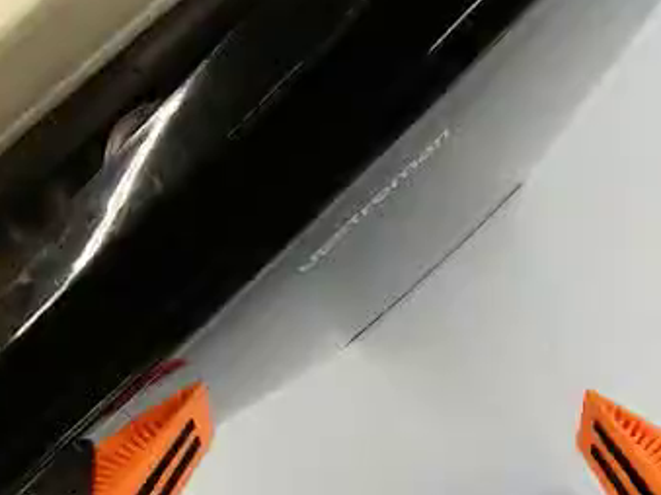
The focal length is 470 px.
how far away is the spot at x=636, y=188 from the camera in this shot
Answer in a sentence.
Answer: The camera is separated from the spot at x=636, y=188 by 31.6 inches.
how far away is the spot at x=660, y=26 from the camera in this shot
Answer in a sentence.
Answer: The camera is separated from the spot at x=660, y=26 by 32.4 inches.
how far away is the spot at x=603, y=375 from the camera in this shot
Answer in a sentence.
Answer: The camera is separated from the spot at x=603, y=375 by 30.8 inches.
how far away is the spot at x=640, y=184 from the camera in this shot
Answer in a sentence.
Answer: The camera is separated from the spot at x=640, y=184 by 31.6 inches.
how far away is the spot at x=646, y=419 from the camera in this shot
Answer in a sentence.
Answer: The camera is separated from the spot at x=646, y=419 by 29.4 inches.
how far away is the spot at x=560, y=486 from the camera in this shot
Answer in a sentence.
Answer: The camera is separated from the spot at x=560, y=486 by 30.9 inches.
